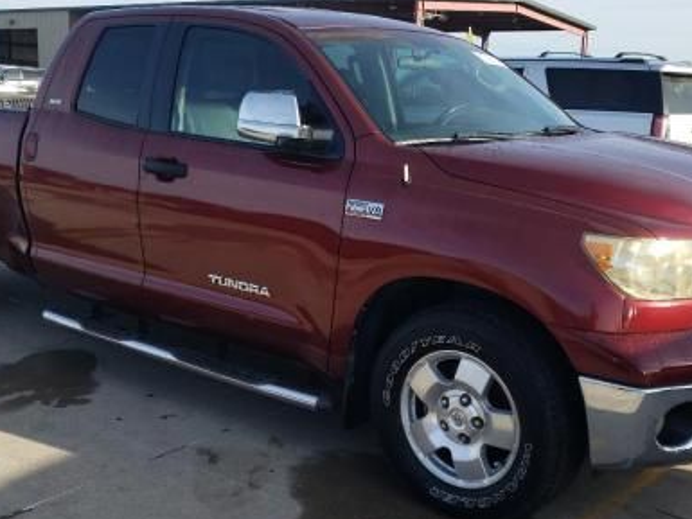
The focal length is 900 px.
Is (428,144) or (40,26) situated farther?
(40,26)

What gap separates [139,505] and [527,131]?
7.58 ft

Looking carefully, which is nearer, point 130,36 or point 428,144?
point 428,144

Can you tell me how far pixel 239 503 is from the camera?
141 inches

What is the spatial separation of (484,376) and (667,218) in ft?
2.80

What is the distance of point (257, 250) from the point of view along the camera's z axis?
3845mm

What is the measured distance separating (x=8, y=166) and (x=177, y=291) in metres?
1.54

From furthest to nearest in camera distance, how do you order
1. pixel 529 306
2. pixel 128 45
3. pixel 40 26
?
1. pixel 40 26
2. pixel 128 45
3. pixel 529 306

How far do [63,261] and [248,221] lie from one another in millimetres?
1487

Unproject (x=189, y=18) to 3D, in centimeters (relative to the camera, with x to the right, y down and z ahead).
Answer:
(-75, -116, 433)

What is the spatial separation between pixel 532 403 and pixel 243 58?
6.72ft

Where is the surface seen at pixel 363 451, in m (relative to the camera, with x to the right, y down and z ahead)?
(0.08, 0.88, 4.13)

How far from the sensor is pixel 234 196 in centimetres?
389

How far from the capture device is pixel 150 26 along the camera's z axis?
14.8ft

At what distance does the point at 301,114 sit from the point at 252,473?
60.6 inches

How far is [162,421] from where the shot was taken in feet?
14.4

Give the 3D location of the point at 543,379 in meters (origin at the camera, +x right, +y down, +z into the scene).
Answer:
(0.69, 0.42, 3.13)

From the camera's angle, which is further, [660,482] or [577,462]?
[660,482]

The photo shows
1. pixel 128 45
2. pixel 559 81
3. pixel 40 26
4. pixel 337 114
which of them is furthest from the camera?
pixel 40 26

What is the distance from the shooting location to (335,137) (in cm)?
360

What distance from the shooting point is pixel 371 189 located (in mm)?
3473

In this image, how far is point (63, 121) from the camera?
15.6 feet

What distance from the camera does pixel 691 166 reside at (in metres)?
3.60
